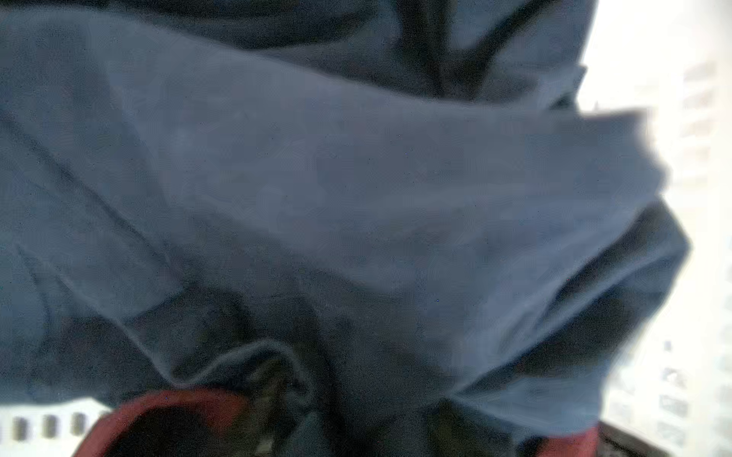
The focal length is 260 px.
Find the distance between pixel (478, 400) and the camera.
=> 9.0 cm.
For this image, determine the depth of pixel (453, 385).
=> 8.0 cm.
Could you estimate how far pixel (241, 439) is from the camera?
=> 6.5 cm.
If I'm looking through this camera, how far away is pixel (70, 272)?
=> 8.2 cm.
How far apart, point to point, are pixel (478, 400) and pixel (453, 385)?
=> 1.9 cm.
